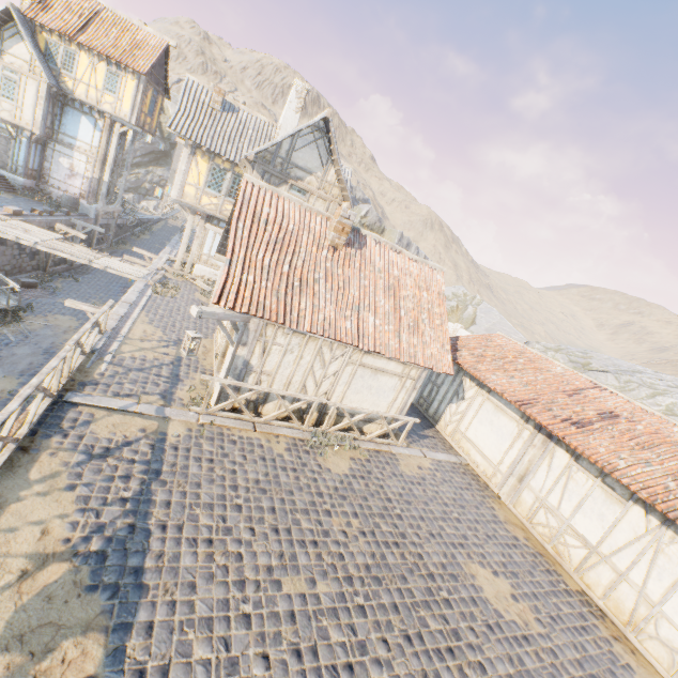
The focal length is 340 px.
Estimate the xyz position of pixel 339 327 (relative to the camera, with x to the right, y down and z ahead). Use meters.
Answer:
(0.01, -0.32, 9.55)

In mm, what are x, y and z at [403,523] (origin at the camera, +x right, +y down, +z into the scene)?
(1554, 4432, 8233)

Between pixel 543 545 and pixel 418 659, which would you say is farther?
pixel 543 545

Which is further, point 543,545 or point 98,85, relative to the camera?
point 98,85

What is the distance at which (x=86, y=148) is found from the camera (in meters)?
23.1

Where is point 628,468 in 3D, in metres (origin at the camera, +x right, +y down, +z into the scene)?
(6.90, 3.10, 8.19)

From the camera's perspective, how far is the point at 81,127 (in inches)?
893

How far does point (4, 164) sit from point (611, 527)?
115ft

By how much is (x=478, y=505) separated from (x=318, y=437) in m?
5.28

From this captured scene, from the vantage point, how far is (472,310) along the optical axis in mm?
36170

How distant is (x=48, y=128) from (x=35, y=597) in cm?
2870

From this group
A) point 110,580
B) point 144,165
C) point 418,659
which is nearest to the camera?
point 110,580

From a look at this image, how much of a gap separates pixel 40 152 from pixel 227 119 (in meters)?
14.6

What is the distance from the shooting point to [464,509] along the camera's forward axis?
9826 mm

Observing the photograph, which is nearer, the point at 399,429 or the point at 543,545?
the point at 543,545

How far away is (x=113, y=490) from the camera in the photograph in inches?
235

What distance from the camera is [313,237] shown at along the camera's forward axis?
10356 millimetres

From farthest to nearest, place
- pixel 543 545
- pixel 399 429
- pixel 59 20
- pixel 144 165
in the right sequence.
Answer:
1. pixel 144 165
2. pixel 59 20
3. pixel 399 429
4. pixel 543 545

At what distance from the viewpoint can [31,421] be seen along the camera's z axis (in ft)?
20.4

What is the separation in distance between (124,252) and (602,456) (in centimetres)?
3300

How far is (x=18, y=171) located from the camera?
22.2 metres

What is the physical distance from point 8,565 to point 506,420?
12.5 metres

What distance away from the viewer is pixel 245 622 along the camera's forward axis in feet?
16.1
